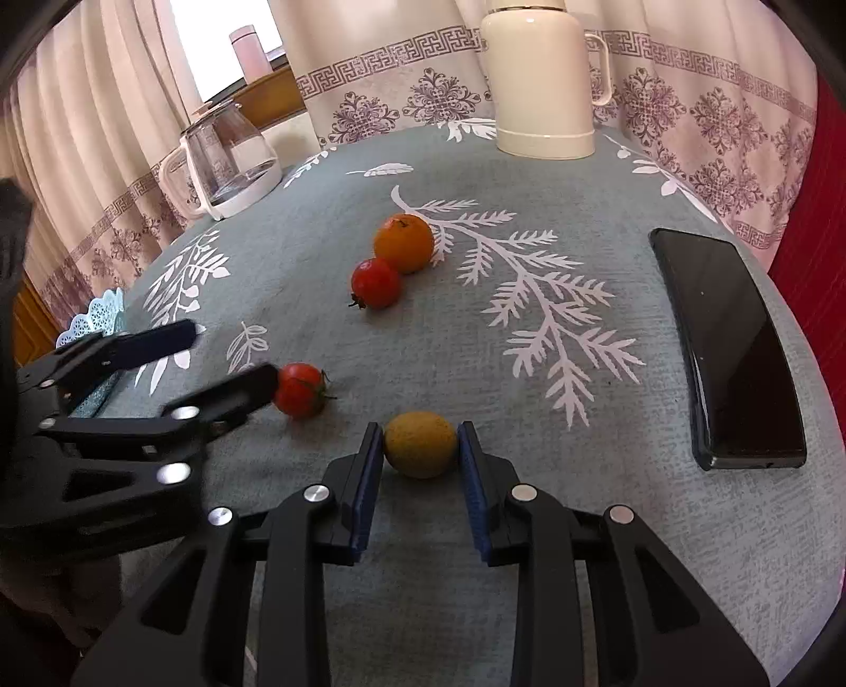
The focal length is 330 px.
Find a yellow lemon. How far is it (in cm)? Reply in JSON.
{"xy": [421, 444], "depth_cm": 11.1}
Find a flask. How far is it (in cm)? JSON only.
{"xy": [540, 80], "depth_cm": 23.0}
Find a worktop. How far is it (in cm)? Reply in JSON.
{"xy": [423, 328], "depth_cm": 17.1}
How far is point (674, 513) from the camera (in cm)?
8.2
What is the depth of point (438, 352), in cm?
15.9
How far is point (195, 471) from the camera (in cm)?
6.8
